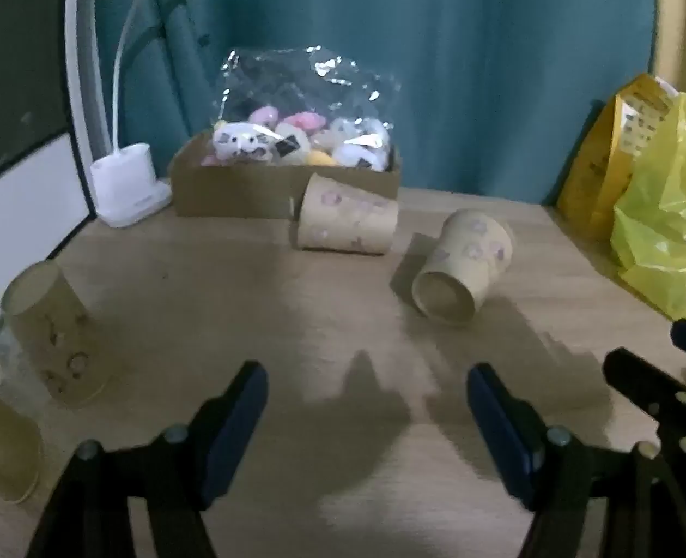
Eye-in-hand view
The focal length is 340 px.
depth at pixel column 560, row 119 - 34cm
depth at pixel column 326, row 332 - 24cm
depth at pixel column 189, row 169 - 32cm
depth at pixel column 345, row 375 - 21cm
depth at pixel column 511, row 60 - 32cm
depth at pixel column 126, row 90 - 32cm
